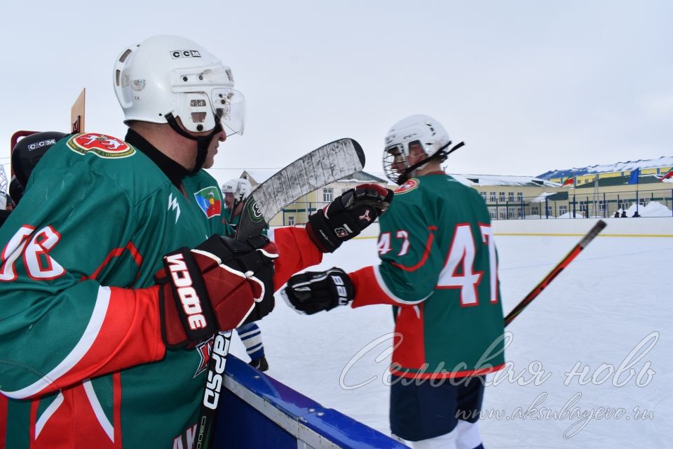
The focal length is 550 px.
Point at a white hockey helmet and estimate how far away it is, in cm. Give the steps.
Position in the image: (177, 85)
Edges: (115, 64), (244, 109)
Apparent size = sqrt((244 - 115)^2 + (109 - 64)^2) = 137 px
Real size ≈ 32.9 cm
Distance = focal length * real size / apparent size = 550 * 32.9 / 137 = 132.1 cm
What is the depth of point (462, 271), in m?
1.860
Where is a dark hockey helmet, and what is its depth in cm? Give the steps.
Position in the image: (31, 153)
Edges: (14, 175), (50, 131)
Apparent size = sqrt((50 - 14)^2 + (175 - 131)^2) = 57 px
Real size ≈ 17.4 cm
Distance = focal length * real size / apparent size = 550 * 17.4 / 57 = 167.9 cm
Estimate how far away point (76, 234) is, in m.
0.985
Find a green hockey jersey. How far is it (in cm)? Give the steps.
Position in the image: (437, 280)
Edges: (425, 175), (450, 376)
Apparent size = sqrt((450 - 425)^2 + (376 - 175)^2) = 203 px
Real size ≈ 67.8 cm
Distance = focal length * real size / apparent size = 550 * 67.8 / 203 = 183.7 cm
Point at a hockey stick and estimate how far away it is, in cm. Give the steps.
Position in the image: (555, 271)
Edges: (505, 325), (604, 222)
Apparent size = sqrt((604 - 505)^2 + (325 - 222)^2) = 143 px
Real size ≈ 60.7 cm
Distance = focal length * real size / apparent size = 550 * 60.7 / 143 = 233.5 cm
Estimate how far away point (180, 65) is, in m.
1.327
